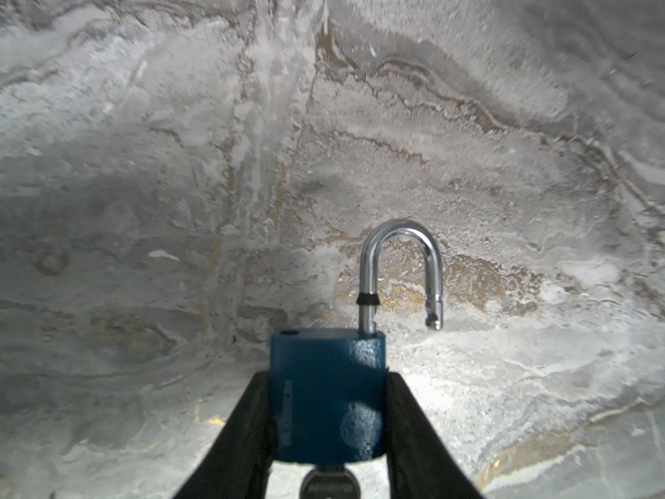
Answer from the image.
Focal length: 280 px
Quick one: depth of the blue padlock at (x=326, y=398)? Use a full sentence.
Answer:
From the lens, the blue padlock at (x=326, y=398) is about 85 millimeters away.
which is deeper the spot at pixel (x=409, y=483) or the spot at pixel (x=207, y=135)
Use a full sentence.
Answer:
Of the spot at pixel (x=409, y=483) and the spot at pixel (x=207, y=135), the one sitting further away is the spot at pixel (x=207, y=135).
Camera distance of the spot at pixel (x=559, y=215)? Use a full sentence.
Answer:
The spot at pixel (x=559, y=215) has a depth from the camera of 171 millimeters.
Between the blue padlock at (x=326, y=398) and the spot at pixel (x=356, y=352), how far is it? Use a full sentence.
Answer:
distance from the spot at pixel (x=356, y=352) to the blue padlock at (x=326, y=398) is roughly 15 millimeters
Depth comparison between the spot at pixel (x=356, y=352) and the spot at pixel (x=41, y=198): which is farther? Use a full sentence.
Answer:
Between the spot at pixel (x=356, y=352) and the spot at pixel (x=41, y=198), the object deeper in the scene is the spot at pixel (x=41, y=198).
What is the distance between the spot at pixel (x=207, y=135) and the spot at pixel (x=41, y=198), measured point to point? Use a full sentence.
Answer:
A string stretched from the spot at pixel (x=207, y=135) to the spot at pixel (x=41, y=198) would measure 85 millimeters.
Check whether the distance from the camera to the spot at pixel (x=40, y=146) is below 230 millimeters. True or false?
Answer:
true
